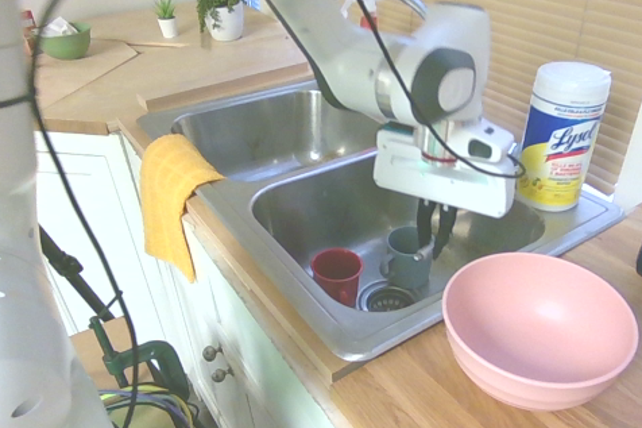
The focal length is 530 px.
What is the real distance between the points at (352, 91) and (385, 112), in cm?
4.5
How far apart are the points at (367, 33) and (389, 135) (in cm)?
16.7
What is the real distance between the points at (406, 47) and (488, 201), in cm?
23.4
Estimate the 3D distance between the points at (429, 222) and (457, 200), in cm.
6.3
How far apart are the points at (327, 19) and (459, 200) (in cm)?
28.7
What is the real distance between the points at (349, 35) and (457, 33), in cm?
12.0
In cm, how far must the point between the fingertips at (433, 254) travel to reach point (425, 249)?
1.9
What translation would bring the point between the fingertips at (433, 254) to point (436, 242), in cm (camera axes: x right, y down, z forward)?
0.1, -1.8, -2.5
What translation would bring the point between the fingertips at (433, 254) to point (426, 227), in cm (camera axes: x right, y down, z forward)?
-1.3, -4.0, -2.8
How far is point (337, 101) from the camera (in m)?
0.641
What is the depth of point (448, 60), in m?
0.555
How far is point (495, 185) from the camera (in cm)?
67.6
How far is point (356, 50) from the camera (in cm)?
59.1
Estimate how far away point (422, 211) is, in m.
0.758
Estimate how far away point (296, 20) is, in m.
0.537
